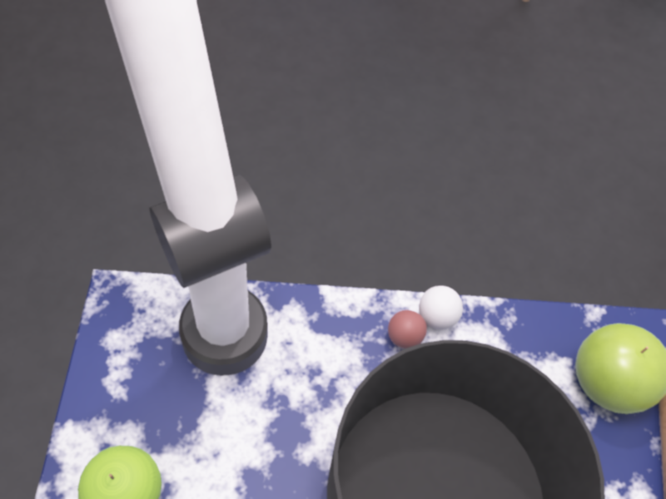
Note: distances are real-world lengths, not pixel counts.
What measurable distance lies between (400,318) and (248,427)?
0.172m

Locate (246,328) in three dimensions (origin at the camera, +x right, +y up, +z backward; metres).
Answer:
(-0.079, -0.072, -0.618)

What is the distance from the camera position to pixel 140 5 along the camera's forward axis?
352mm

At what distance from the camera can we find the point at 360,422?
0.618 m

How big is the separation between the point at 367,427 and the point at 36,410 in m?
0.936

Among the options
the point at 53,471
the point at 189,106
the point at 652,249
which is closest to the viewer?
the point at 189,106

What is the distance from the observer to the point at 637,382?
0.590 meters

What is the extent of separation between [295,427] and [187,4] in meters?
0.389

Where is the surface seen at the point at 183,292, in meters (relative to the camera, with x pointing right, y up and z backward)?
(-0.149, -0.043, -0.677)

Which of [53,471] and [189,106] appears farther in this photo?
[53,471]

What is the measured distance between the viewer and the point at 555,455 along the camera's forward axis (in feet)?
1.863

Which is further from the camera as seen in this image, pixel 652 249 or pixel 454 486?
pixel 652 249

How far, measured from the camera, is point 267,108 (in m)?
1.763

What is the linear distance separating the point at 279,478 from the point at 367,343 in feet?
0.504

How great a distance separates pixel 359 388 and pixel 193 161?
216 millimetres

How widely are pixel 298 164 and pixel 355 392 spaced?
1.207 metres

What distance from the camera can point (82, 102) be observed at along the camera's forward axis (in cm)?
172.4

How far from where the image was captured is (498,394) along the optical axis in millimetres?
600

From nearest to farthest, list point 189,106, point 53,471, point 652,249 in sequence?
point 189,106
point 53,471
point 652,249

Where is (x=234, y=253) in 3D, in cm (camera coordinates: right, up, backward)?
(-6.9, -0.3, -47.6)

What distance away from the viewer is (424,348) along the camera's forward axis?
1.794 ft

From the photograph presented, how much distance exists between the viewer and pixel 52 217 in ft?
5.056

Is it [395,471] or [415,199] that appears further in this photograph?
[415,199]
